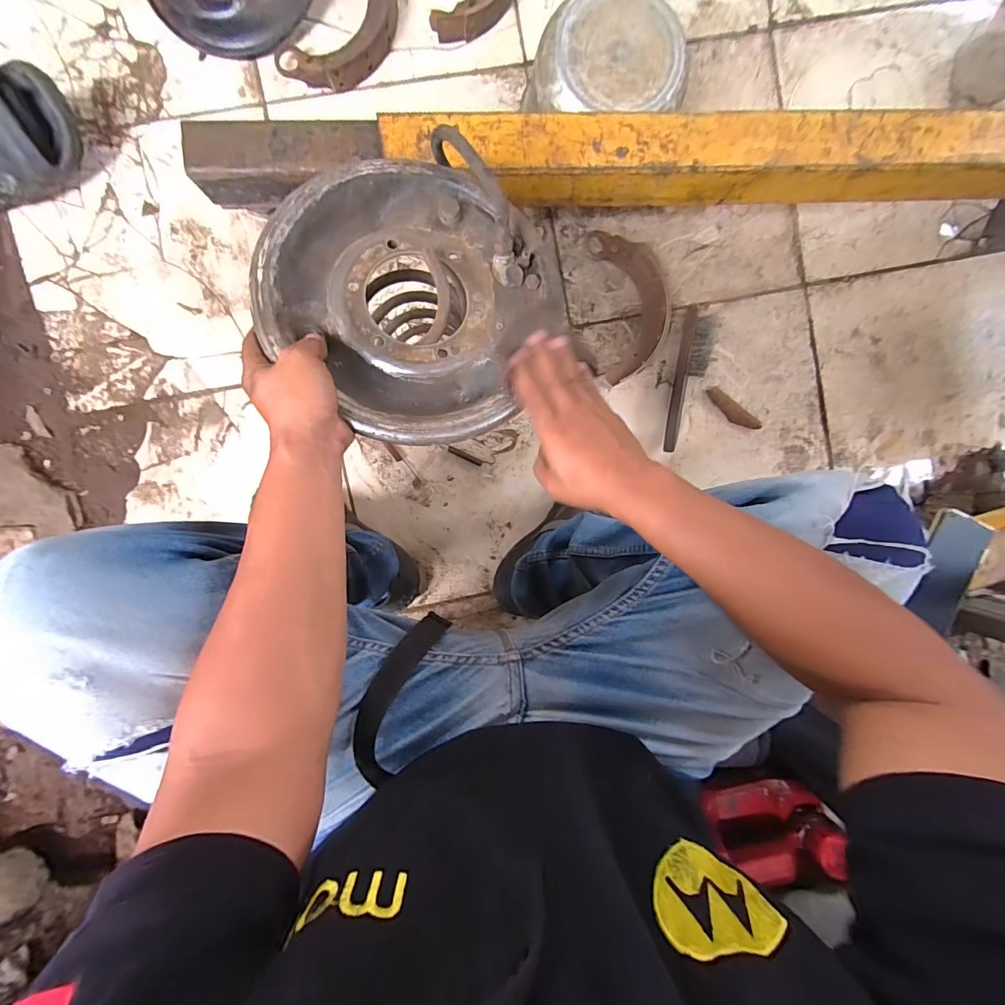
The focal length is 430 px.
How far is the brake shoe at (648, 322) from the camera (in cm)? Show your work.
Opposite edges: (598, 229), (618, 384)
Real size across the line of sight ≈ 24.8 cm
Apparent size = √((618 - 598)² + (384 - 229)²) = 156 px
Distance = focal length × real size / apparent size = 430 × 24.8 / 156 = 68.4 cm
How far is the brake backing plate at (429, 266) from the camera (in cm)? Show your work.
Opposite edges: (313, 178), (508, 421)
Real size across the line of sight ≈ 28.0 cm
Apparent size = √((508 - 313)² + (421 - 178)²) = 312 px
Distance = focal length × real size / apparent size = 430 × 28.0 / 312 = 38.6 cm
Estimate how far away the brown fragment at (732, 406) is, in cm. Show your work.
Opposite edges: (705, 390), (756, 430)
Real size across the line of sight ≈ 11.0 cm
Apparent size = √((756 - 705)² + (430 - 390)²) = 65 px
Distance = focal length × real size / apparent size = 430 × 11.0 / 65 = 72.8 cm
